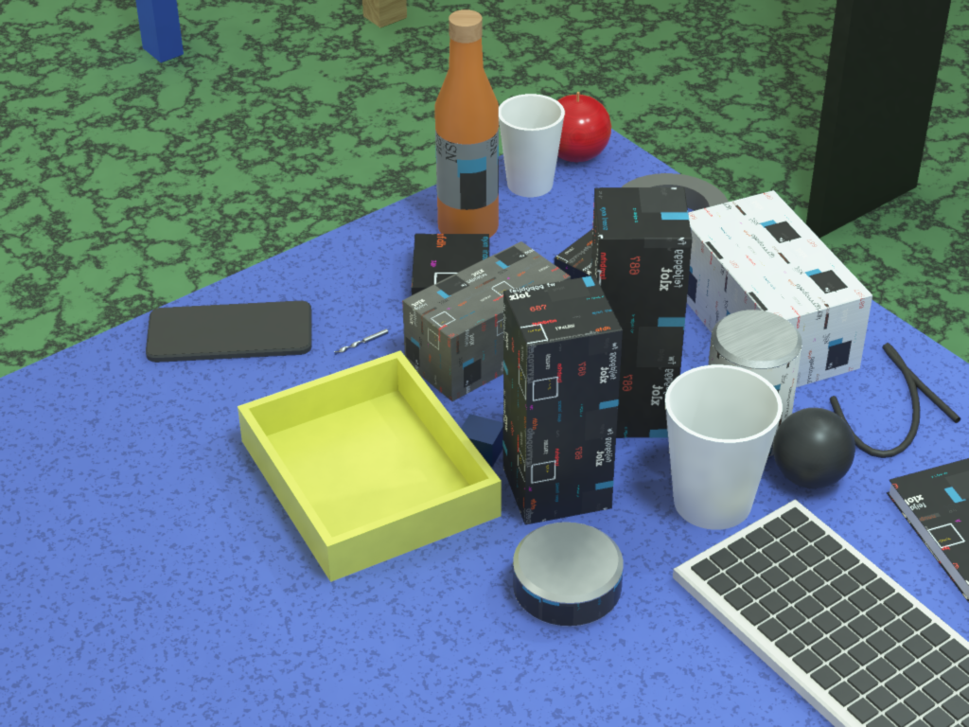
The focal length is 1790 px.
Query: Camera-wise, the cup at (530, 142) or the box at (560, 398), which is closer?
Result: The box.
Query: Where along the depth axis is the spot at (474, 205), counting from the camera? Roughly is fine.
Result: About 1.7 meters from the camera.
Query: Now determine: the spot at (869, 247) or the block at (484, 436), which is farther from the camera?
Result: Farther: the spot at (869, 247)
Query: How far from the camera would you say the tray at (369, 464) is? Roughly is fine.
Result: Estimated at 1.5 meters.
